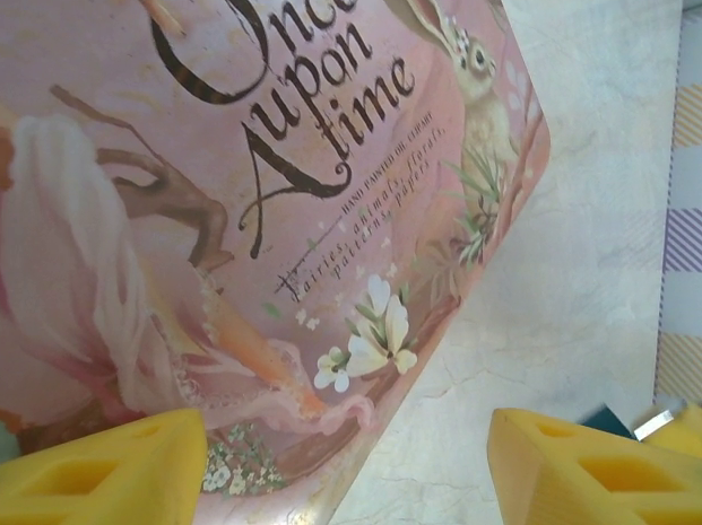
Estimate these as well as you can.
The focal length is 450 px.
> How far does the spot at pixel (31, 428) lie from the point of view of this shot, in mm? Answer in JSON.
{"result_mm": 73}
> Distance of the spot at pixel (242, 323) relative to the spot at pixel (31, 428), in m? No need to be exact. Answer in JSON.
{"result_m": 0.04}
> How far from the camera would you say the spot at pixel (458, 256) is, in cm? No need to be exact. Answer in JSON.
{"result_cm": 15}
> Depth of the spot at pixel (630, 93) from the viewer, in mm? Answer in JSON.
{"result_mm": 480}
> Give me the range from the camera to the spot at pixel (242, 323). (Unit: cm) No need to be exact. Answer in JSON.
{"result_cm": 10}
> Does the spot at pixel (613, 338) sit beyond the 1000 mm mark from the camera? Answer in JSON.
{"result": false}
